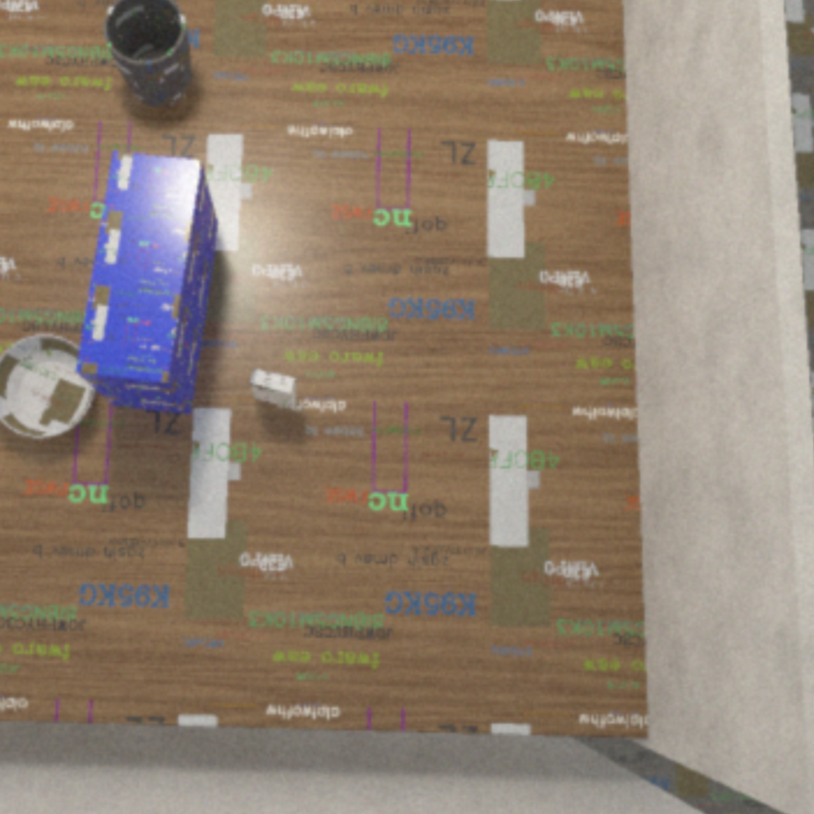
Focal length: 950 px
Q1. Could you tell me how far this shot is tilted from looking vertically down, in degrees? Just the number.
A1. 12

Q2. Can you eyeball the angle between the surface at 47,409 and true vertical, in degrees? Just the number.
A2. 89

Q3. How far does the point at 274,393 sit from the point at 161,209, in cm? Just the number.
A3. 22.2

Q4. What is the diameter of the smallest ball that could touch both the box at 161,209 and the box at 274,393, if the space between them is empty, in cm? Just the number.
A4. 7.0

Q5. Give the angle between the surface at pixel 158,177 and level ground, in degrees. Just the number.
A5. 0

